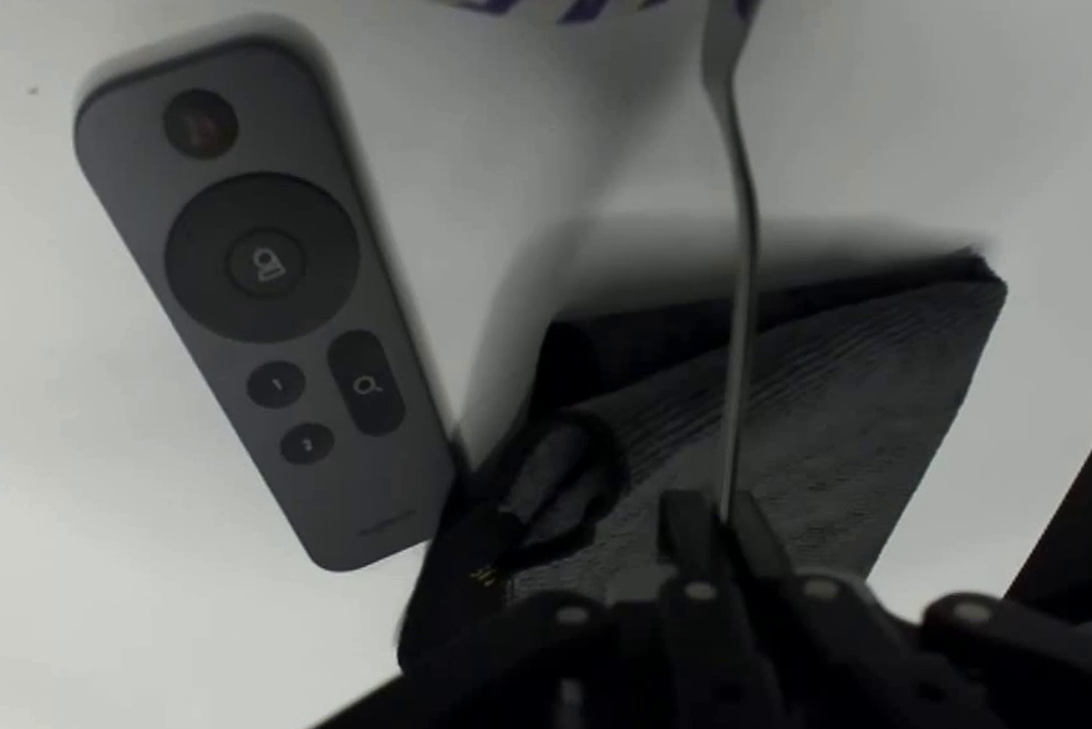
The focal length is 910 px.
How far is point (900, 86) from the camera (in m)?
0.228
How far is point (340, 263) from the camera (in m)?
0.196
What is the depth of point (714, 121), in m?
0.215
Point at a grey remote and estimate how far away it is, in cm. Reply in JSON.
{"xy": [212, 153], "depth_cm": 17.3}
